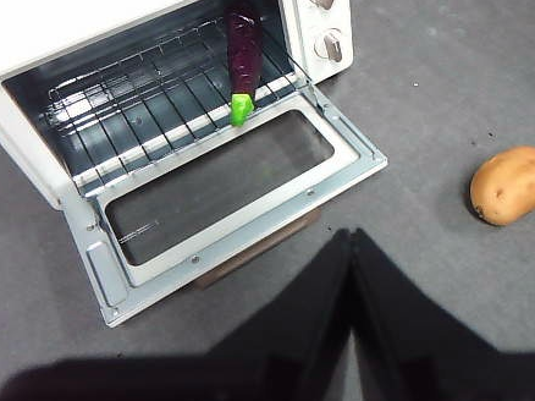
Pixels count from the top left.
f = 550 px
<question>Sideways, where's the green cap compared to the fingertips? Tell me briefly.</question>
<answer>Approximately 10.6 cm to the left.</answer>
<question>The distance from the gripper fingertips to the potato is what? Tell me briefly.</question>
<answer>The fingertips are 41.7 cm from the potato.</answer>
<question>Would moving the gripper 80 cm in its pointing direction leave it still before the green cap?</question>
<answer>No.</answer>
